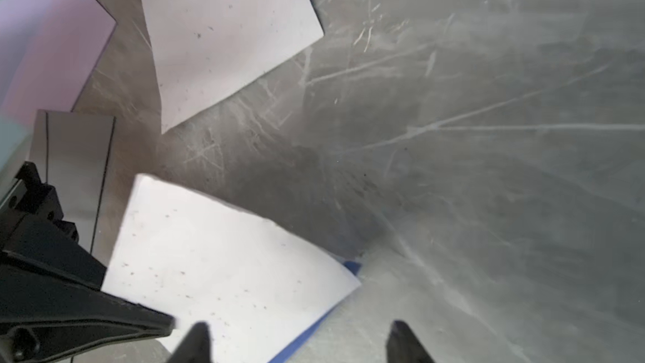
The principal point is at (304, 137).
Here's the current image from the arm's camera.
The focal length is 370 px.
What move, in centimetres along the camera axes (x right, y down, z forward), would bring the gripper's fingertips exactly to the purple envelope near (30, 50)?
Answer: -26.8, -12.4, 27.6
